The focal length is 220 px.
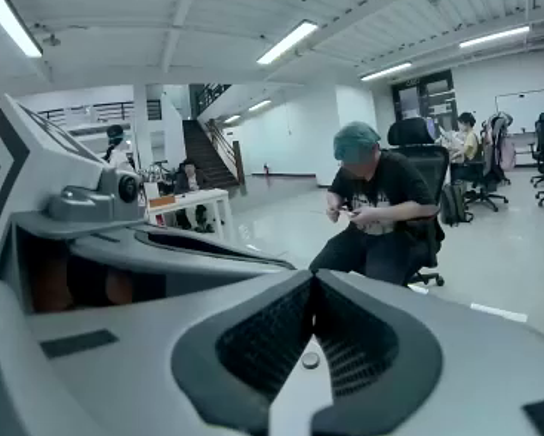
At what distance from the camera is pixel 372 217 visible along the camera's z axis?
38.61 inches

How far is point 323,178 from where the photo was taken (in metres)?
5.10

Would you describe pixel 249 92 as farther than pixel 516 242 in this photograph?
Yes

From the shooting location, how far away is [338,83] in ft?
13.05

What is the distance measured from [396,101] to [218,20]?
4.04 metres

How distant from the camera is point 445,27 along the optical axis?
82.33 inches

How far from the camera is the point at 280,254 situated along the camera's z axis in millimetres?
2597

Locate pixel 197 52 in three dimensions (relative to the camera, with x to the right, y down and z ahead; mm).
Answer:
(-1348, -2604, 3020)

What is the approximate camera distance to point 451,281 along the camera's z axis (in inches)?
53.08

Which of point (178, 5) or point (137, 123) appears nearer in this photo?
point (178, 5)

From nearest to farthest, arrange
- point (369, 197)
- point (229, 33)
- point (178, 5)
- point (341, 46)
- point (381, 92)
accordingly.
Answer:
point (369, 197) → point (178, 5) → point (229, 33) → point (341, 46) → point (381, 92)

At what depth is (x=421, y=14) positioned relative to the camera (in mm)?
1858

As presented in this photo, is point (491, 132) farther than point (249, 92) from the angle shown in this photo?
No

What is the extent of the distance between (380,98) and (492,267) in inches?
165.59

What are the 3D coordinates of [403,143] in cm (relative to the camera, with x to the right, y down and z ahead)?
(83.6, -45.3, 119.8)

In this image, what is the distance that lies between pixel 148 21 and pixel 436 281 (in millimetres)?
3970

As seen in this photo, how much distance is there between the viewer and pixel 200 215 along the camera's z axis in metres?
3.69

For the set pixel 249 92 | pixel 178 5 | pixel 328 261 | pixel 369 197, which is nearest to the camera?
pixel 369 197

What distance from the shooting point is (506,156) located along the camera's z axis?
1728 mm

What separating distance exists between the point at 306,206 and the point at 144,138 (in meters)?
3.14

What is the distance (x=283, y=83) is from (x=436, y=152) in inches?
168.64

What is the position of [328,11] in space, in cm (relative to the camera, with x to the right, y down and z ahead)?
(63.1, -265.8, 203.9)

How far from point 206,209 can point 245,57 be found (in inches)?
109.57
